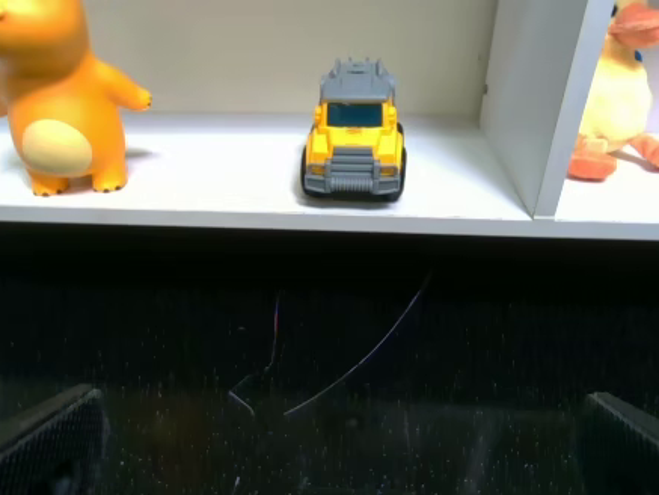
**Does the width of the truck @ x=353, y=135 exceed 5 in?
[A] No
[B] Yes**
A

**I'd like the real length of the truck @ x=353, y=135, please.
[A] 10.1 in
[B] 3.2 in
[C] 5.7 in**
B

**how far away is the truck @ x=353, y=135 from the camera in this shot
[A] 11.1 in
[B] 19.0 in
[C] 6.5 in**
A

